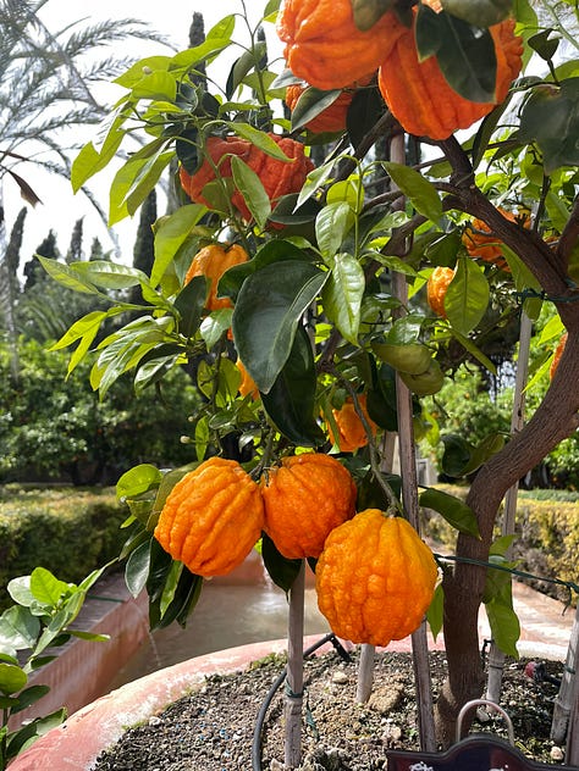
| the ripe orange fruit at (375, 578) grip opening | 0.084m. |
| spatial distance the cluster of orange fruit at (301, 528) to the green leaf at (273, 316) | 0.153m. |
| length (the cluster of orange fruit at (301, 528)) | 0.184m. |
